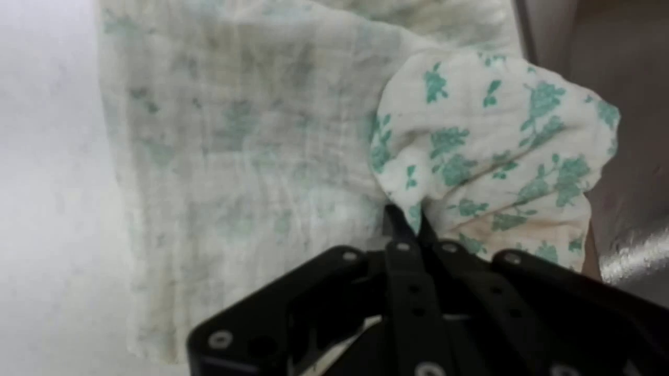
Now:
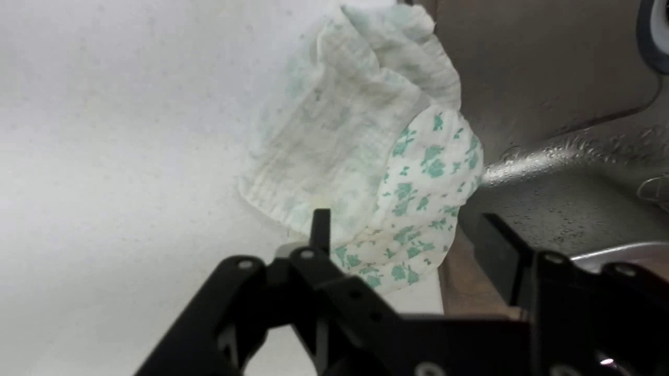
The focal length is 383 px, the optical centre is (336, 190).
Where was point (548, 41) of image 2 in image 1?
[648, 98]
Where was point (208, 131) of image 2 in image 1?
hidden
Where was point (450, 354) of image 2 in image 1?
on the gripper
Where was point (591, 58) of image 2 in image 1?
out of view
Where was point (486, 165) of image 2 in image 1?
[593, 256]
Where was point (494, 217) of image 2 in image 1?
on the gripper
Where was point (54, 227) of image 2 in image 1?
out of view
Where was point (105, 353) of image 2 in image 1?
out of view
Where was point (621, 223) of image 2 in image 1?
out of view
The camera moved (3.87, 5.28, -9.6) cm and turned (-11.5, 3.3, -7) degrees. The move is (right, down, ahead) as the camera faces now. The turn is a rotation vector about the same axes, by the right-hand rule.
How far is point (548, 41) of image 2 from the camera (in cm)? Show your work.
In image 1: (648, 98)
Lens distortion: small
With the camera's turn undone = (648, 98) rotated by (11.5, -3.3, 7) degrees = (643, 57)
Parallax in x = 643 - 548 = 95 px
Pixels from centre = 643 - 336 = 307 px
Depth = (focal length * move right - pixels from centre * move ahead) / parallax = (383 * 3.87 - 307 * (-9.6)) / 95 = (1482.21 - (-2947.2)) / 95 = 4429.41 / 95 = 46.6 cm
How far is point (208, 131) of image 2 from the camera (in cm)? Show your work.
In image 1: hidden, so can't triangulate
Depth: about 27.9 cm
